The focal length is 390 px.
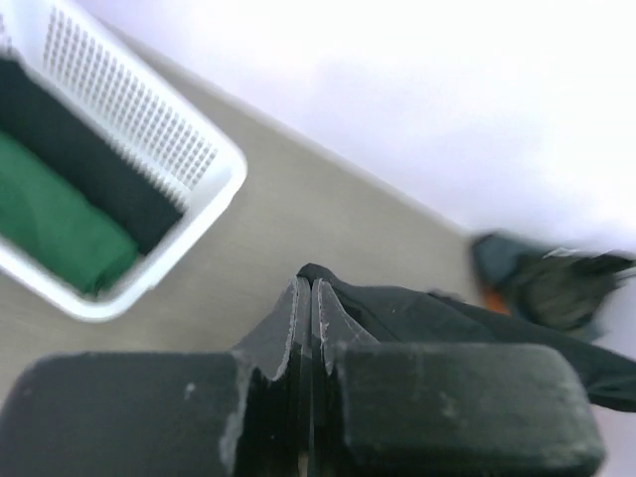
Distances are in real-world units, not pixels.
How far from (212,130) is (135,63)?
4.67 inches

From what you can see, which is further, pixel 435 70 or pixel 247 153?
pixel 247 153

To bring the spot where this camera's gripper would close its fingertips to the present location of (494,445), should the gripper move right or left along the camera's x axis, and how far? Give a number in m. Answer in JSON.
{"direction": "right", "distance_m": 0.017}

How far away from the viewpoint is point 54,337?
419mm

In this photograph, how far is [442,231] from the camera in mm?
830

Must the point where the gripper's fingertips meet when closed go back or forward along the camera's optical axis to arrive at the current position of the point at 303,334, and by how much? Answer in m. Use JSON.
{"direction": "back", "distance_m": 0.059}

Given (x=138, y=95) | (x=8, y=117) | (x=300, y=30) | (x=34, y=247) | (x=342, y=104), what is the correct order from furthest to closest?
(x=342, y=104) → (x=300, y=30) → (x=138, y=95) → (x=8, y=117) → (x=34, y=247)

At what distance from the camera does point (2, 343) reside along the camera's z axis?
0.395 metres

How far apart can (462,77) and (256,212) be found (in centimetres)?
35.7

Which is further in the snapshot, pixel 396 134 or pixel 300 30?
pixel 396 134

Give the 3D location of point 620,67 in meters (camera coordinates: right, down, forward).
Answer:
(0.385, -0.222, 0.493)

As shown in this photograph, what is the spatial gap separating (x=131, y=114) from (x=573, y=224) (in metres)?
0.807

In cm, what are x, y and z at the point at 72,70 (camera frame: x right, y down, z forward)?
(-30.9, -21.3, 48.2)

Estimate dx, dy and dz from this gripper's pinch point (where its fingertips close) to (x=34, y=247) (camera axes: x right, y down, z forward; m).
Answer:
(-0.277, -0.011, 0.230)

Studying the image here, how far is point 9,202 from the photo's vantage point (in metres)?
0.378

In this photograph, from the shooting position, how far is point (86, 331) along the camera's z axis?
0.436m

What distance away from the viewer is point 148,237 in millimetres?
449

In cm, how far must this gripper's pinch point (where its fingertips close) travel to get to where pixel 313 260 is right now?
48.0

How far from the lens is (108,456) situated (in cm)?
2.9

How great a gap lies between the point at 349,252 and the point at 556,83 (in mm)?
389

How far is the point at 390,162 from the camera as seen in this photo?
72.2 centimetres

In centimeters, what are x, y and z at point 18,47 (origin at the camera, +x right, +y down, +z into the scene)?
(-36.7, -23.6, 47.1)

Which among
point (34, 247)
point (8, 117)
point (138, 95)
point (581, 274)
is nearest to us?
point (34, 247)

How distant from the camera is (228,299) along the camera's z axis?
0.534 metres

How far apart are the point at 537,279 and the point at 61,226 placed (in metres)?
0.777

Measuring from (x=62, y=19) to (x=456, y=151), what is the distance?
587 millimetres

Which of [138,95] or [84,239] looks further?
[138,95]
